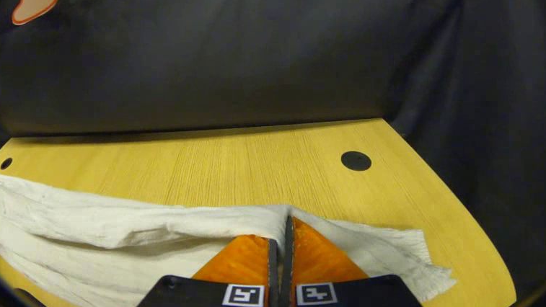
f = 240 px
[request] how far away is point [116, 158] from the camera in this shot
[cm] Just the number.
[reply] 35.9
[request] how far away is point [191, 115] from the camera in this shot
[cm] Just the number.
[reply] 37.5
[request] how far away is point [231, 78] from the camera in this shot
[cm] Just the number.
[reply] 33.5
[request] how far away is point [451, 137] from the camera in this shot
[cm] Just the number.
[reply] 53.2
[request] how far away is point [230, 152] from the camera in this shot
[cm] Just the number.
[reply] 40.2
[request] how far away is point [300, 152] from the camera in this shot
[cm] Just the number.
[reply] 40.8
